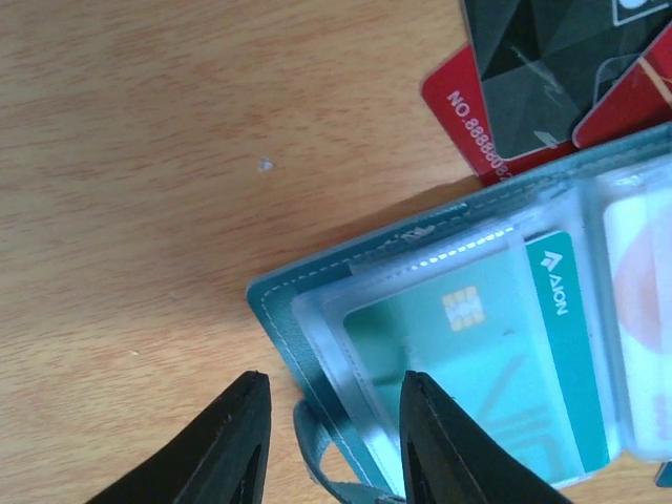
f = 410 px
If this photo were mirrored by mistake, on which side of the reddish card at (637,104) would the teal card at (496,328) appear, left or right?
Right
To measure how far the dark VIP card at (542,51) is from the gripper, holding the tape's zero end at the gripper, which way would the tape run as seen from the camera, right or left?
Right
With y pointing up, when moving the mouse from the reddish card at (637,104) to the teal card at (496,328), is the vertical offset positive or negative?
Negative
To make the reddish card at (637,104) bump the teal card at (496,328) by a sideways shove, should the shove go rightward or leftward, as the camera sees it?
Leftward
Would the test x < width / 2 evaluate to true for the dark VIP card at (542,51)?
No
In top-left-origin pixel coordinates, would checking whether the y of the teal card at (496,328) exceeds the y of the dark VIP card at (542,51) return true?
Yes
